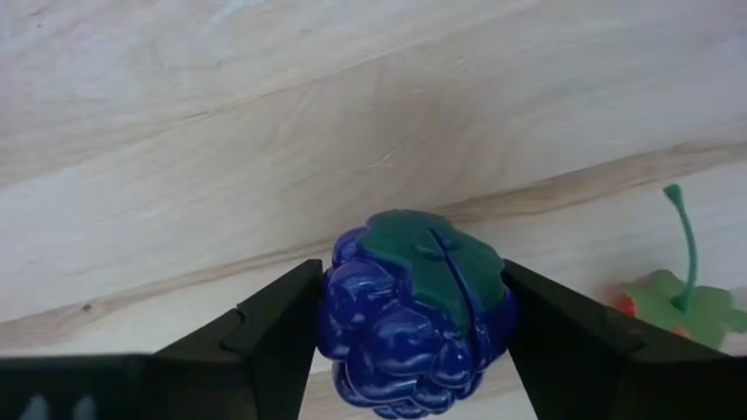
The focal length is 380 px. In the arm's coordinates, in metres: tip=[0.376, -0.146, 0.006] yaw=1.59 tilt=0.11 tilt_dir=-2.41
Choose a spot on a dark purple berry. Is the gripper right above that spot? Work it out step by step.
Dark purple berry: pixel (414, 309)
Going straight down, the gripper lands at: (411, 278)
Error right in the picture ≈ 0.000 m
Error up in the picture ≈ 0.009 m (as if seen from straight overhead; perspective puts the point's pixel below the landing spot)
Picture right, in the arm's axes = (cos(yaw), sin(yaw)) = (cos(1.59), sin(1.59)) = (-0.019, 1.000)
Picture up, in the arm's axes = (-sin(yaw), cos(yaw)) = (-1.000, -0.019)
Move = error right × picture right + error up × picture up = 0.000 × (-0.019, 1.000) + 0.009 × (-1.000, -0.019) = (-0.009, 0.000) m
Goal = tip + move = (0.376, -0.146) + (-0.009, 0.000) = (0.367, -0.146) m
Length of the move = √((-0.009)² + 0.000²) = 0.009 m
Lined up (within 0.02 m)? 0.009 < 0.02, so yes
